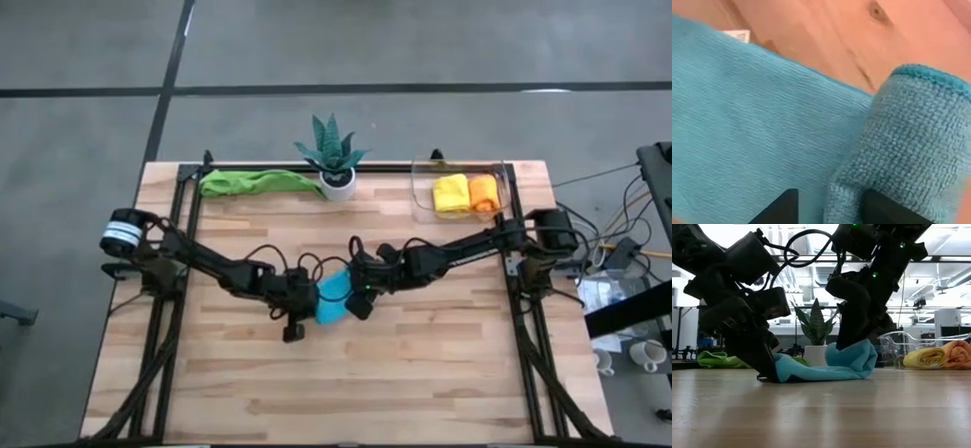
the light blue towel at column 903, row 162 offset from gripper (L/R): Right by 21mm
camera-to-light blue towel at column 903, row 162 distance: 99mm
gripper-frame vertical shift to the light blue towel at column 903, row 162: Up by 17mm
